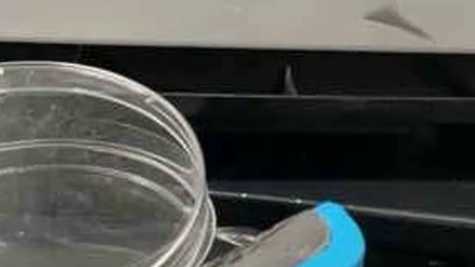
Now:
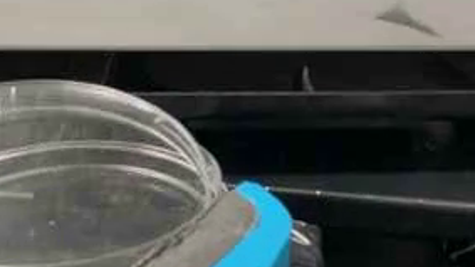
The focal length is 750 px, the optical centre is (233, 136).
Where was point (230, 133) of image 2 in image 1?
[206, 133]
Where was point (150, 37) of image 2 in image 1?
[122, 32]
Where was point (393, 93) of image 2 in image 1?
[380, 98]
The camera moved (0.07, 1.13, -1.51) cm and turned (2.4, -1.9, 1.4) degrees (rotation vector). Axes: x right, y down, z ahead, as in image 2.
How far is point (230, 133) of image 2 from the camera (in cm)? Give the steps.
Match in image 1: (206, 133)
Lens distortion: small
Without the rotation = (206, 133) rotated by (-2.4, 1.9, -1.4) degrees = (231, 165)
Parallax in y = 165 − 133 = 32 px
Pixels from centre = 165 − 136 = 29 px
Depth = (focal length × move down − pixels from centre × move ahead) / parallax = (750 × 1.13 − 29 × (-1.51)) / 32 = (847.5 − (-43.79)) / 32 = 891.29 / 32 = 27.9 cm
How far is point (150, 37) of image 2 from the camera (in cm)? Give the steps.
Match in image 1: (122, 32)
Lens distortion: small
Without the rotation = (122, 32) rotated by (-2.4, 1.9, -1.4) degrees = (146, 67)
Parallax in y = 67 − 37 = 30 px
Pixels from centre = 67 − 136 = -69 px
Depth = (focal length × move down − pixels from centre × move ahead) / parallax = (750 × 1.13 − (-69) × (-1.51)) / 30 = (847.5 − 104.19) / 30 = 743.31 / 30 = 24.8 cm
